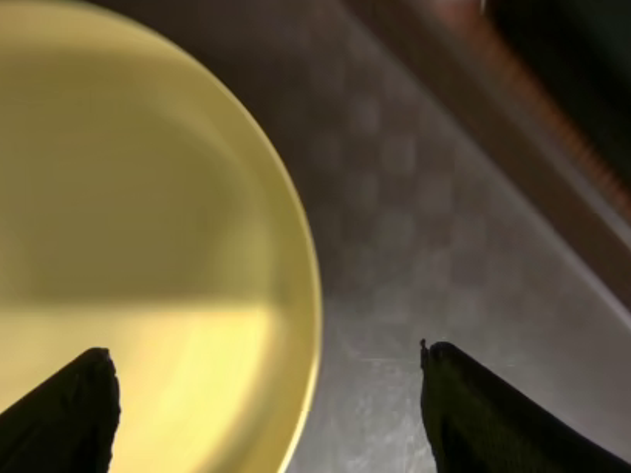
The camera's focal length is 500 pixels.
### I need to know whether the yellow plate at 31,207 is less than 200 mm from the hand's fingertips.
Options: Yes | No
Yes

